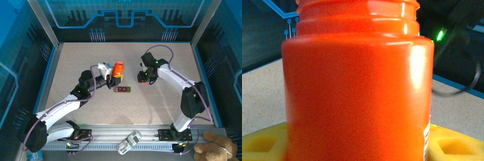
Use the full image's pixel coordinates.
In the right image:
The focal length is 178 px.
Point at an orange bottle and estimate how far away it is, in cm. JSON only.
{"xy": [354, 92], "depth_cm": 4.5}
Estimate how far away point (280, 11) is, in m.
0.618
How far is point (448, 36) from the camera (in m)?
0.197
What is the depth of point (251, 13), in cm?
53.6
